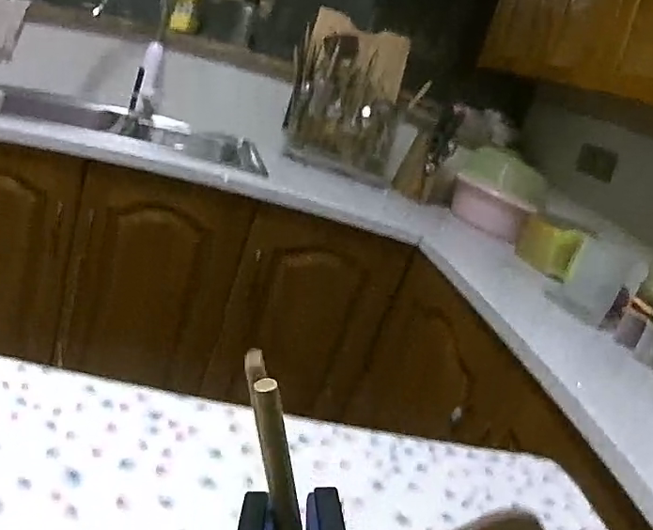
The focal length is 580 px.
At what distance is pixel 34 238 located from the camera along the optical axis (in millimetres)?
1093

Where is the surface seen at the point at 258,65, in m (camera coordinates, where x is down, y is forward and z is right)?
(-0.573, 1.580, -0.182)

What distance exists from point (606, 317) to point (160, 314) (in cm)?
94.9

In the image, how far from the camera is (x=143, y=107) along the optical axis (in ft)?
4.76

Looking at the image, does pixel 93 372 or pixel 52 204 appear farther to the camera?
pixel 93 372

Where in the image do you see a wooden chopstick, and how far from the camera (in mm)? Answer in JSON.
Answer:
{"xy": [275, 458], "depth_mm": 109}

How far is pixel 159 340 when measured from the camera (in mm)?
1241

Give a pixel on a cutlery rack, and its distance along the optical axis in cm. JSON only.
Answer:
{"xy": [349, 118], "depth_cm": 148.8}

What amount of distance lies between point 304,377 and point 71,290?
1.875 feet

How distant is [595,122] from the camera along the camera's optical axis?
62.85 inches

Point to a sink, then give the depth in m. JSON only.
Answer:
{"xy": [95, 113], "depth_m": 1.378}

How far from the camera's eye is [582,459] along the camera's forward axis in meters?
0.65

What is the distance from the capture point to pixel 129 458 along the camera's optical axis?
391 millimetres

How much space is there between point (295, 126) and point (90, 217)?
2.012 ft

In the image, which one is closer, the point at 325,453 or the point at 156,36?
the point at 325,453

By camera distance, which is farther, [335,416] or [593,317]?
[335,416]

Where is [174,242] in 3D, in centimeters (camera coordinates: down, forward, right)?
(-5.0, 116.6, -31.0)

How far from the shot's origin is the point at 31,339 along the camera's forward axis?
3.852 feet

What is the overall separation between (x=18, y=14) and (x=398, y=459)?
1.54 meters

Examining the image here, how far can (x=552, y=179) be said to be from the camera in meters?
1.73
